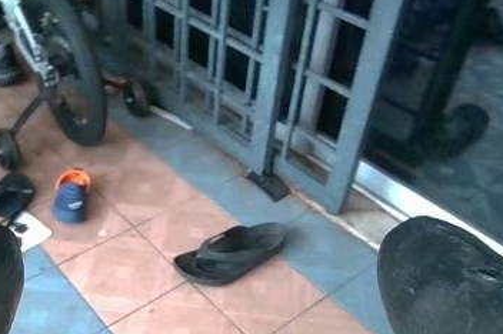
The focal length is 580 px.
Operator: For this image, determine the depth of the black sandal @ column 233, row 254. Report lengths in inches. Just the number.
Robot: 46.6
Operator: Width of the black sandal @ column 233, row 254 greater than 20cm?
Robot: No
